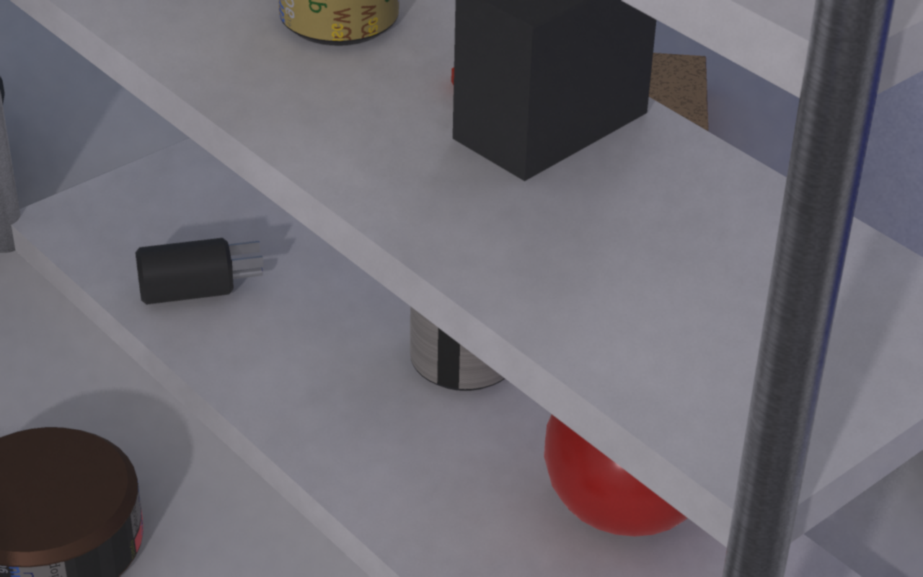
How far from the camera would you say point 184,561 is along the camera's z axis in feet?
2.622

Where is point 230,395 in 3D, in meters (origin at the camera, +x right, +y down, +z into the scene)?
(-0.110, 0.051, 0.860)

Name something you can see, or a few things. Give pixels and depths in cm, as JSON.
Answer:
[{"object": "charger", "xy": [194, 269], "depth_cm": 89.8}]

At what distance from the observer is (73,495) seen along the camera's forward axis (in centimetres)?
78.1

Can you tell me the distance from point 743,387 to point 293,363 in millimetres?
319

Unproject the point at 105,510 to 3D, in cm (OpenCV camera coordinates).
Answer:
(-15.3, 9.5, 77.4)

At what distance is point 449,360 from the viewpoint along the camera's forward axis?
2.789 feet

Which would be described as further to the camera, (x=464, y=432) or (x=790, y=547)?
(x=464, y=432)

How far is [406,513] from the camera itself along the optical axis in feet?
2.628

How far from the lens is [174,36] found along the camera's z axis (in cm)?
78.9

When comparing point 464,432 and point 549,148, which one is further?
point 464,432

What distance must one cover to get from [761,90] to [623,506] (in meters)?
0.437

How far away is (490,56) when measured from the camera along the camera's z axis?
68.9 cm

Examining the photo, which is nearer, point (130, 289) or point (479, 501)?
point (479, 501)

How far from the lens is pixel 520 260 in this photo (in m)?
0.668

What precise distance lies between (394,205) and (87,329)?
288 mm

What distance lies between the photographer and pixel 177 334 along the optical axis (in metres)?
0.895

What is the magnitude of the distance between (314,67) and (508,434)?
197 mm
